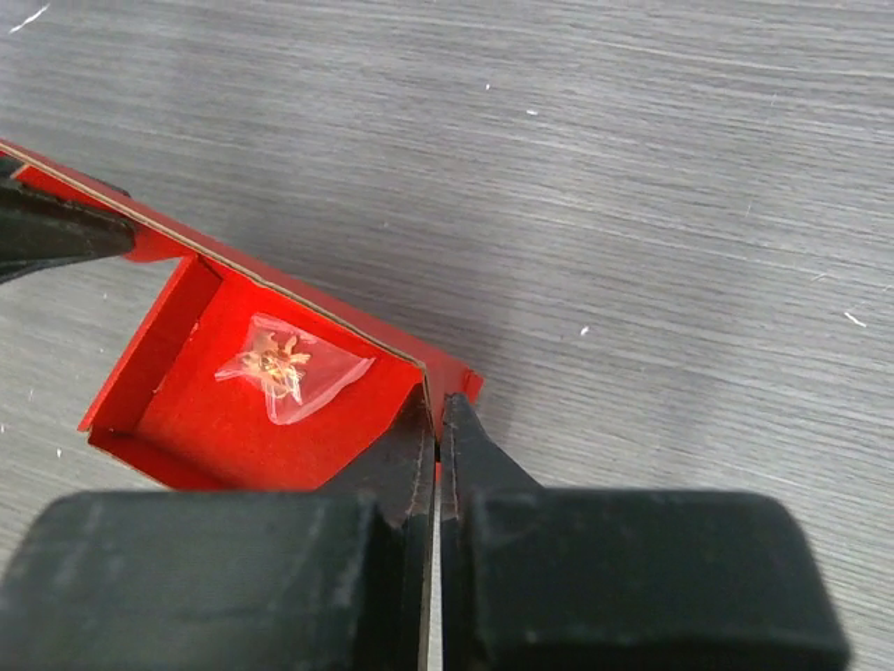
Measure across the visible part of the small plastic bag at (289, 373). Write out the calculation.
Real size ≈ 3.5 cm
Endpoints: (267, 408), (314, 337)
Size in the image = √((314 - 267)² + (408 - 337)²) = 85 px
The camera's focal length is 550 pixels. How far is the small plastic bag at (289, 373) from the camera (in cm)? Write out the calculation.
Depth = focal length · real size / size in the image = 550 · 3.5 / 85 = 22.6 cm
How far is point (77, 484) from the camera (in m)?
0.256
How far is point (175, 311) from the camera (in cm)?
22.3
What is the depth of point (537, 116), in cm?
22.0
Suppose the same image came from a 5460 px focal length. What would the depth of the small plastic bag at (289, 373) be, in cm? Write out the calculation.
Depth = focal length · real size / size in the image = 5460 · 3.5 / 85 = 224.8 cm
